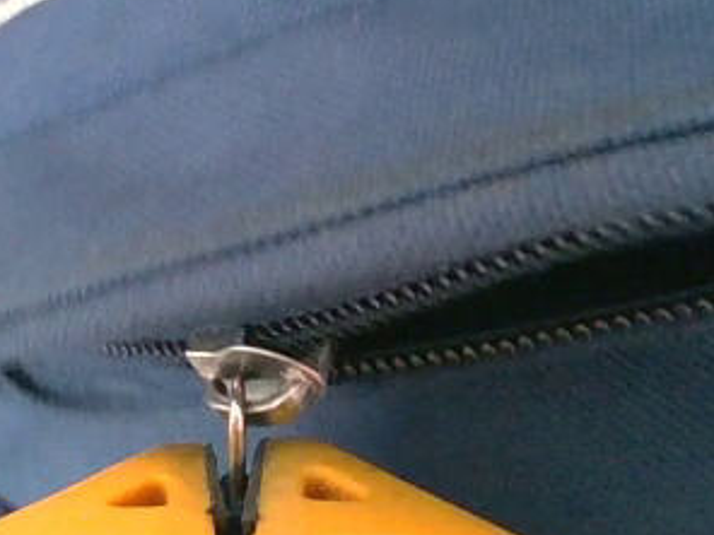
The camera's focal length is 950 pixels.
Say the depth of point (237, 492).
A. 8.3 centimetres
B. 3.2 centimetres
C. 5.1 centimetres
A

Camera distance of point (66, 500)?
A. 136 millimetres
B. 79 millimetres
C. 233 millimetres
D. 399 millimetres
B

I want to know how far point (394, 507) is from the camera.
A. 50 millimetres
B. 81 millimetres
B

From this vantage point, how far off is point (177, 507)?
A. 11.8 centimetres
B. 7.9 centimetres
B

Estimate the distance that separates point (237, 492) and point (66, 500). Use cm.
1.4 centimetres

